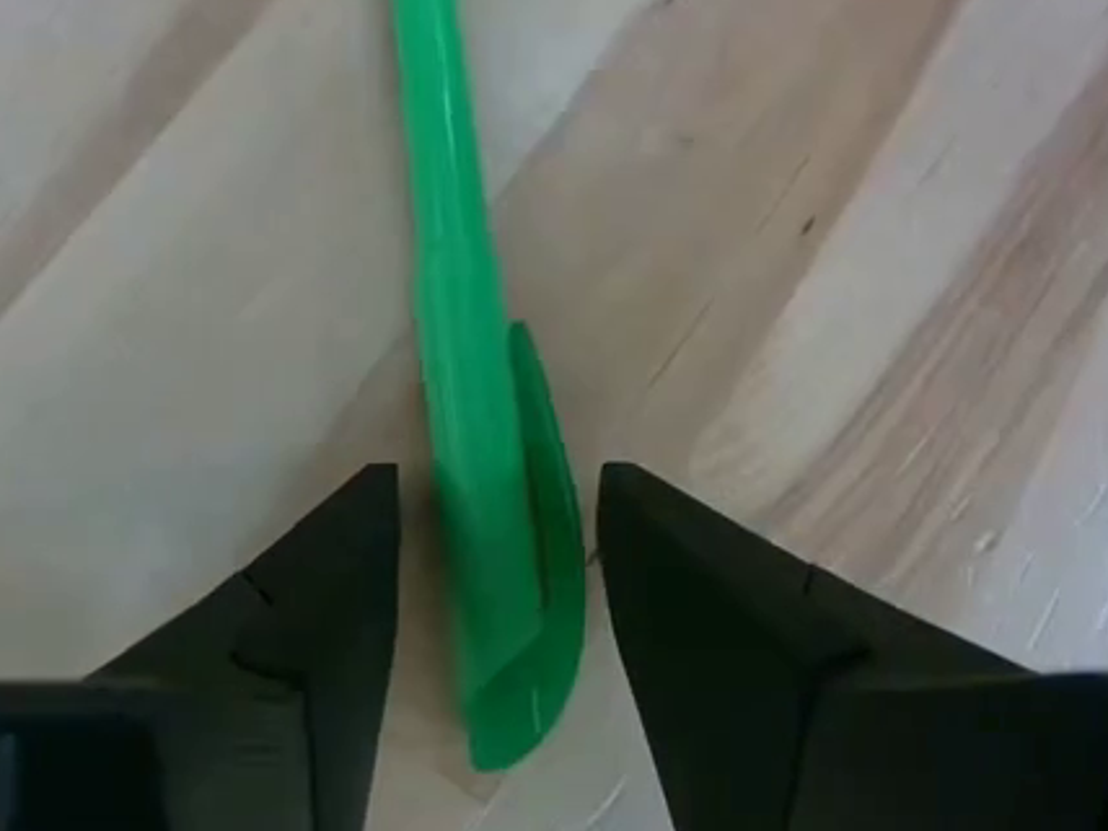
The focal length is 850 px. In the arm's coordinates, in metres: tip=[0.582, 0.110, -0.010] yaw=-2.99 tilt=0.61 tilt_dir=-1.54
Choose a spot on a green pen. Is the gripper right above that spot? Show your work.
Green pen: pixel (446, 348)
Where the gripper would land: (516, 507)
Error right in the picture: about -0.010 m
Error up in the picture: about 0.019 m
Picture right, in the arm's axes = (cos(yaw), sin(yaw)) = (cos(-2.99), sin(-2.99)) = (-0.989, -0.151)
Picture up, in the arm's axes = (-sin(yaw), cos(yaw)) = (0.151, -0.989)
Move = error right * picture right + error up * picture up = -0.010 * (-0.989, -0.151) + 0.019 * (0.151, -0.989) = (0.013, -0.017) m
Target = tip + move = (0.582, 0.110) + (0.013, -0.017) = (0.595, 0.093) m
Distance to move = sqrt(0.013^2 + (-0.017)^2) = 0.021 m
Lined up (within 0.02 m)? 0.021 >= 0.02, so no
